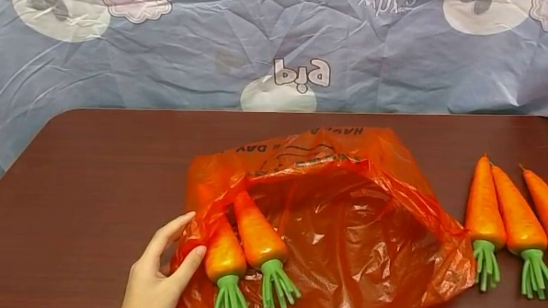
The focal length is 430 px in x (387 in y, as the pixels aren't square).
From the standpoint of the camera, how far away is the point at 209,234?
0.49 metres

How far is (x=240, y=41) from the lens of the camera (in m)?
0.68

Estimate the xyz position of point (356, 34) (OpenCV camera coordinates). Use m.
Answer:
(0.128, -0.204, 0.646)

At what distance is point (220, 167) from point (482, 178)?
336 millimetres

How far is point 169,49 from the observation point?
713 mm

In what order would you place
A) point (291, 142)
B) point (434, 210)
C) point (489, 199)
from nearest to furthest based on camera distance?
point (434, 210)
point (489, 199)
point (291, 142)

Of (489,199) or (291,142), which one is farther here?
(291,142)

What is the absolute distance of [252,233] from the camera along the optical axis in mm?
516

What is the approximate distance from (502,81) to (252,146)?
0.42 meters

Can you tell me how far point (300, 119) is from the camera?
80.5 cm

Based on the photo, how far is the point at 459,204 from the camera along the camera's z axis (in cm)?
56.2

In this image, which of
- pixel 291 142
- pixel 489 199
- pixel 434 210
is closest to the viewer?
pixel 434 210

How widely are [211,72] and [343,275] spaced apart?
43.0 cm

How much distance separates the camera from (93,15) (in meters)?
0.67

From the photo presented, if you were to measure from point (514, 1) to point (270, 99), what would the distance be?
0.43 m

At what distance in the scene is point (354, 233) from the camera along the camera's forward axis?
0.54m

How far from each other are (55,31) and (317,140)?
44.9cm

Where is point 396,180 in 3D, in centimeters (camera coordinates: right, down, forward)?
(13.5, 3.3, 47.2)

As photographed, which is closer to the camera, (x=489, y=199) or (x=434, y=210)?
(x=434, y=210)

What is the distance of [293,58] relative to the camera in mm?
698

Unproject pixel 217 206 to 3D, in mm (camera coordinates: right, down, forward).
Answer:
(-59, 61, 486)

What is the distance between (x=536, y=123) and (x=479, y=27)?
0.21m
